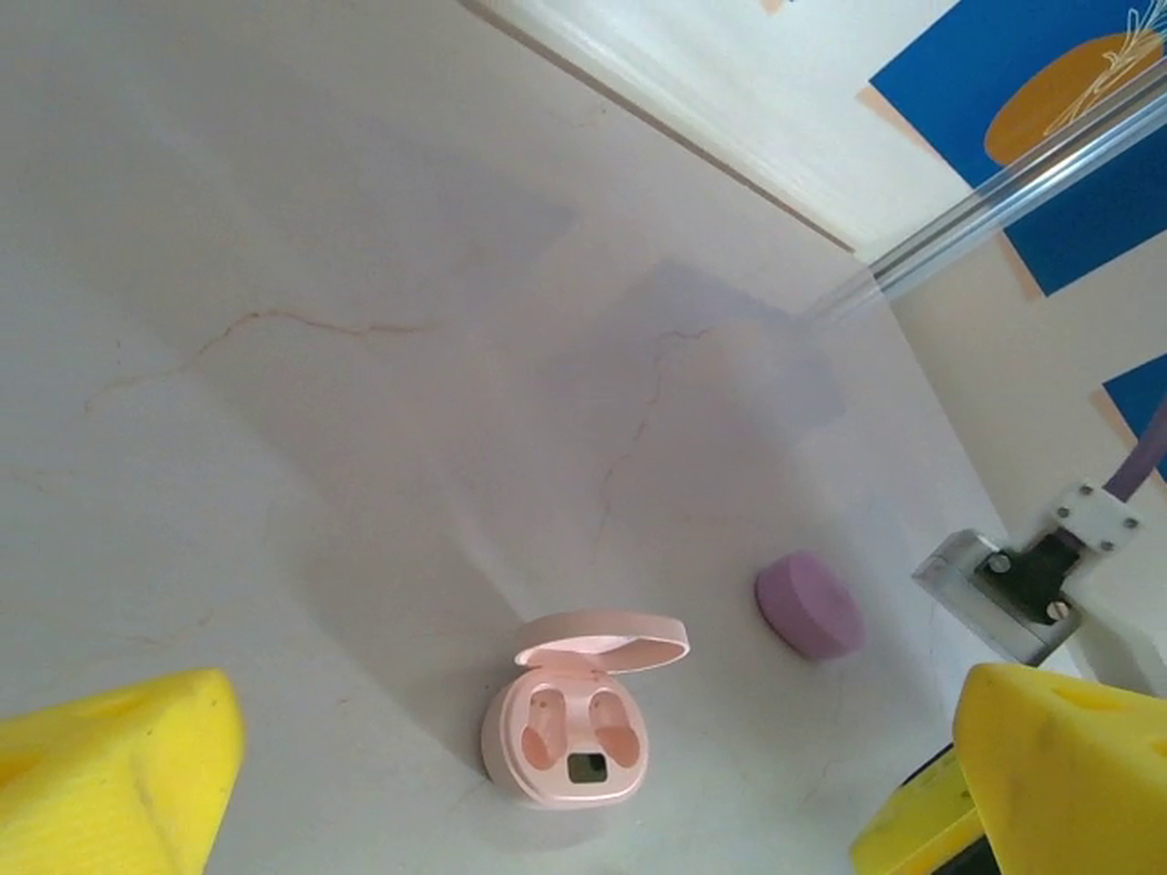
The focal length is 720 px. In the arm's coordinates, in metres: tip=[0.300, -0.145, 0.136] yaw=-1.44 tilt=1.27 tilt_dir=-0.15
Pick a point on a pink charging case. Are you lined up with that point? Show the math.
Pink charging case: pixel (566, 739)
Going straight down, the gripper lands at: (246, 855)
Gap right in the image ≈ 0.080 m
Gap up in the image ≈ 0.038 m
Image right, in the arm's axes = (cos(yaw), sin(yaw)) = (cos(-1.44), sin(-1.44)) = (0.130, -0.991)
Image up, in the arm's axes = (-sin(yaw), cos(yaw)) = (0.991, 0.130)
Move = gap right · image right + gap up · image up = 0.080 · (0.130, -0.991) + 0.038 · (0.991, 0.130) = (0.048, -0.074) m
New position = tip + move = (0.300, -0.145) + (0.048, -0.074) = (0.348, -0.219) m
Distance to move = √(0.048² + (-0.074)²) = 0.088 m
Lined up (within 0.02 m)? 0.088 ≥ 0.02, so no
